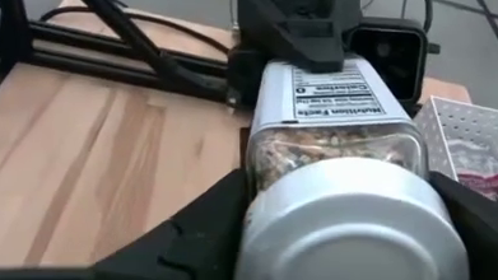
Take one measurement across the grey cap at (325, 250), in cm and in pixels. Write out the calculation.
Actual span ≈ 4.0 cm
Edge pixels: (240, 250), (464, 250)
Apparent span = 464 - 240 = 224 px
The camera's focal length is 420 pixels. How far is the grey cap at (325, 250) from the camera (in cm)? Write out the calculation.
Distance from the camera = focal length · actual span / apparent span = 420 · 4.0 / 224 = 7.5 cm
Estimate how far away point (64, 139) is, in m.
0.526
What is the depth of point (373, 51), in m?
0.249
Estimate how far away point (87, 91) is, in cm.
58.8
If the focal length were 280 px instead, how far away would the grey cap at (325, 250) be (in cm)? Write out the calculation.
Distance from the camera = focal length · actual span / apparent span = 280 · 4.0 / 224 = 5.0 cm
